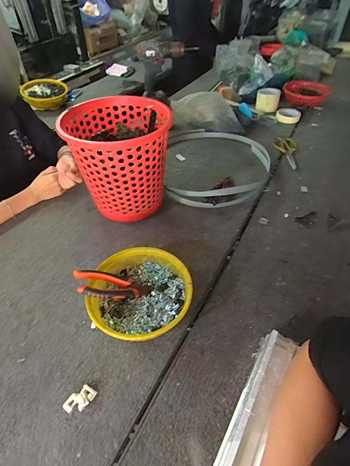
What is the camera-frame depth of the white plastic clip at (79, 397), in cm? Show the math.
Edges: (66, 412), (92, 387)
True span across the view ≈ 5.7 cm
Apparent span = √((92 - 66)² + (412 - 387)²) = 36 px
Focal length ≈ 270 px
Depth = focal length × true span / apparent span = 270 × 5.7 / 36 = 42.8 cm
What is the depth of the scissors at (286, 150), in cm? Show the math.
Edges: (274, 140), (297, 168)
True span across the view ≈ 12.2 cm
Apparent span = √((297 - 274)² + (168 - 140)²) = 36 px
Depth = focal length × true span / apparent span = 270 × 12.2 / 36 = 91.5 cm
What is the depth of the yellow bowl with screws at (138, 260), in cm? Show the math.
Edges: (85, 296), (192, 296)
True span across the view ≈ 20.9 cm
Apparent span = 192 - 85 = 107 px
Depth = focal length × true span / apparent span = 270 × 20.9 / 107 = 52.7 cm
